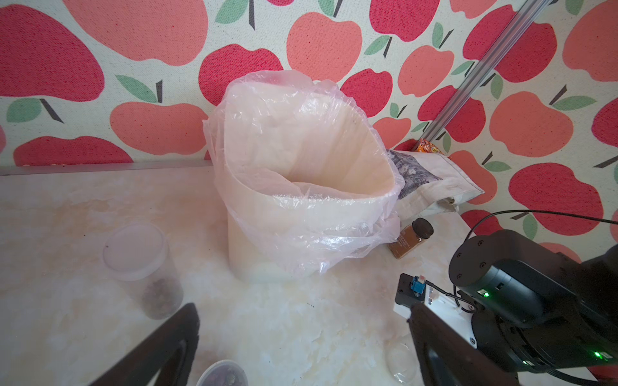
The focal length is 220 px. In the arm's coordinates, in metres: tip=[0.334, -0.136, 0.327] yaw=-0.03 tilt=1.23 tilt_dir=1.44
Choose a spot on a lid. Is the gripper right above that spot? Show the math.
Lid: at (134, 255)
Spot straight below the gripper: (244, 375)
Gap right in the image ≈ -0.136 m
Gap up in the image ≈ 0.074 m
Image right, in the arm's axes = (cos(yaw), sin(yaw)) = (cos(-0.03), sin(-0.03)) = (1.000, -0.030)
Image up, in the arm's axes = (-sin(yaw), cos(yaw)) = (0.030, 1.000)
Move = gap right · image right + gap up · image up = -0.136 · (1.000, -0.030) + 0.074 · (0.030, 1.000) = (-0.134, 0.078) m
New position = tip + move = (0.334, -0.136) + (-0.134, 0.078) = (0.200, -0.058) m
Distance to move = √((-0.134)² + 0.078²) = 0.155 m
Lined up (within 0.02 m)? 0.155 ≥ 0.02, so no
